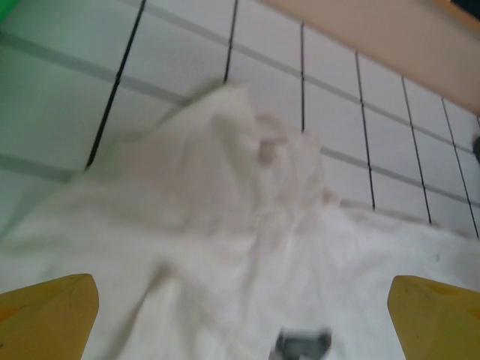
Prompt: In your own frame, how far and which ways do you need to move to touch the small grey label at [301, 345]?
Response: right 51 millimetres, down 160 millimetres and forward 91 millimetres

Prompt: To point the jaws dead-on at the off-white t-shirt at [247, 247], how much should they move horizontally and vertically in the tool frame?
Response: right 6 millimetres and down 94 millimetres

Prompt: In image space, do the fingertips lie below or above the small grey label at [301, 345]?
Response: above

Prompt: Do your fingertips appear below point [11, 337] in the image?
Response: no

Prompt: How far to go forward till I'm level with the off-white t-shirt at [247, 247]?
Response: 137 millimetres

